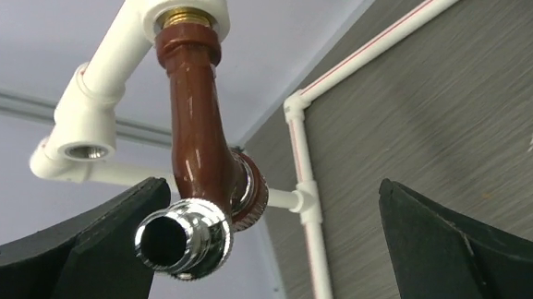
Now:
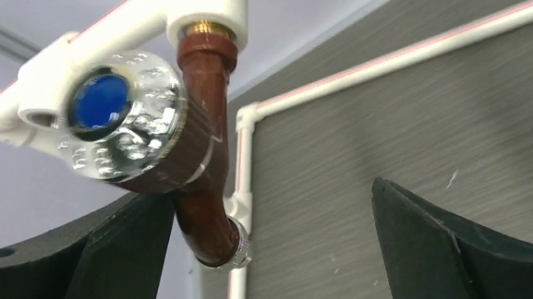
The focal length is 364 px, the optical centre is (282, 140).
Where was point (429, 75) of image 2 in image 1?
[476, 28]
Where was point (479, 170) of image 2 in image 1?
out of view
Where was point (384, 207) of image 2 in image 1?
on the gripper
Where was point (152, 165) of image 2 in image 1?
moved
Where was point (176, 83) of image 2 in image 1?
moved
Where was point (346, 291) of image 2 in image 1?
hidden
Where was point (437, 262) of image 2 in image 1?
on the gripper
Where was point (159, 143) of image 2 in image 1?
moved
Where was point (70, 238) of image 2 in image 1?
on the gripper
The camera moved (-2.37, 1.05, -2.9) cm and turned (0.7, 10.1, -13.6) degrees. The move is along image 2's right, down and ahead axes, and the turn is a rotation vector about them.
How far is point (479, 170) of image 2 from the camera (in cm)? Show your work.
Same point in image 1: out of view, so can't triangulate
Estimated depth: about 42.9 cm
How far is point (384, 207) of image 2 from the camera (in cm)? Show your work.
Same point in image 1: it moves with the camera, so can't triangulate
Estimated depth: about 13.3 cm
